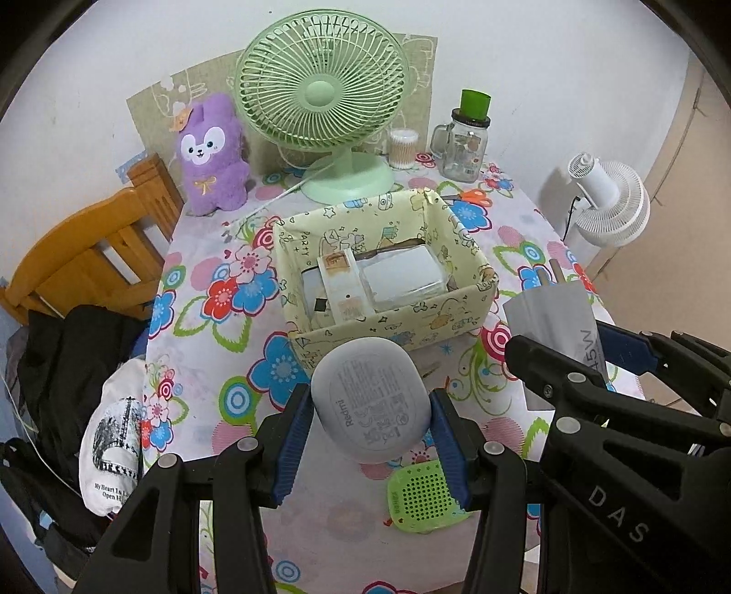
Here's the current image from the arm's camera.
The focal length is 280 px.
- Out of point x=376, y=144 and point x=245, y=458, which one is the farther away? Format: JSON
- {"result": "point x=376, y=144"}
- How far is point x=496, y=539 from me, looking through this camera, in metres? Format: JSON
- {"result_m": 0.041}
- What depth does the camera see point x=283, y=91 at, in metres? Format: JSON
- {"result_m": 0.235}
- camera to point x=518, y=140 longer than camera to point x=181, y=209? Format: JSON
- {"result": true}
